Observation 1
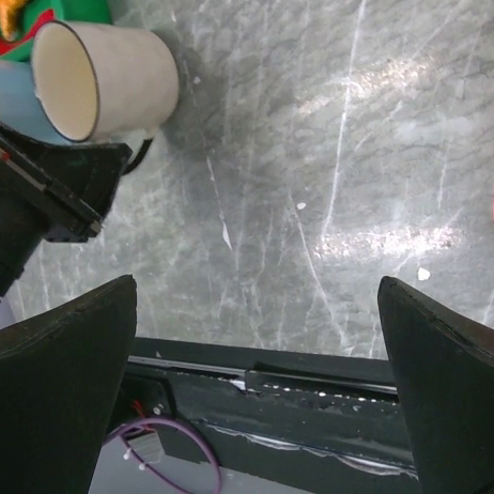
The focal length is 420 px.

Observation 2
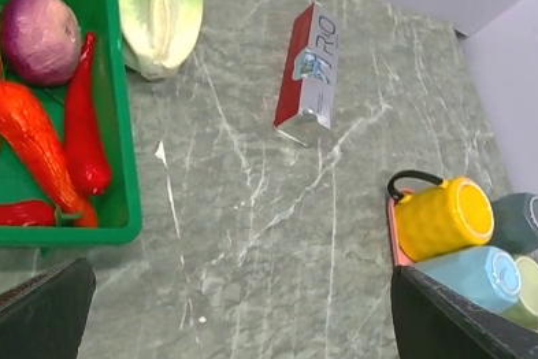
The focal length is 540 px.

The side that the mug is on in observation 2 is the right.
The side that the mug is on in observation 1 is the left.
